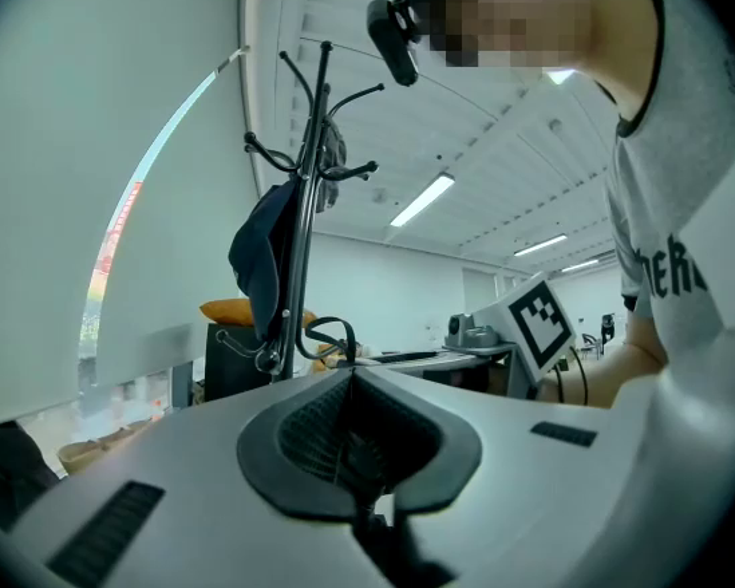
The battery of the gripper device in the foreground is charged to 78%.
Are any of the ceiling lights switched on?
Yes, they are lit.
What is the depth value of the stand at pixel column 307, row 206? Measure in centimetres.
Approximately 32.4 cm.
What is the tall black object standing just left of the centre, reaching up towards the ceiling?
It is a coat rack with curved hooks.
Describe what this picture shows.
A wide-angle view from a gripper shows a bright white room with a black coat rack holding a dark cap, a black-and-white square marker, and a person in a grey T-shirt on the right.
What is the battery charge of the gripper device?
78%
